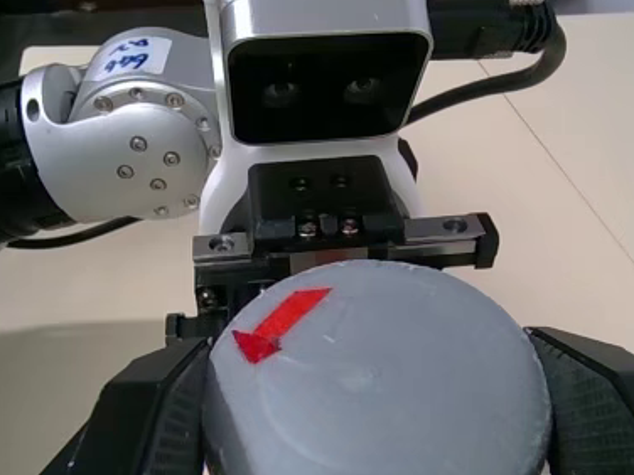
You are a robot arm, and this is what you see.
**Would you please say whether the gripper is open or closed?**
The gripper is open, with its fingers spread apart on either side of a round grey object.

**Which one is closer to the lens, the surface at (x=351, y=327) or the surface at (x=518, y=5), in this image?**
the surface at (x=351, y=327)

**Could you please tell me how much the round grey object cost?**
I'm sorry, but I can't tell its price from the photo.

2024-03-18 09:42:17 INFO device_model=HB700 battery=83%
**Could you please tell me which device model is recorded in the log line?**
The device model is HB700.

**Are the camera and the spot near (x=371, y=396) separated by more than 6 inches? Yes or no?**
no

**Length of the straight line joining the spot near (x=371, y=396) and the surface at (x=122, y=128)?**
6.5 inches

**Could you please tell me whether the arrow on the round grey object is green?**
No, it's red.

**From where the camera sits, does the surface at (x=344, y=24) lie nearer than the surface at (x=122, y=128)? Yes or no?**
yes

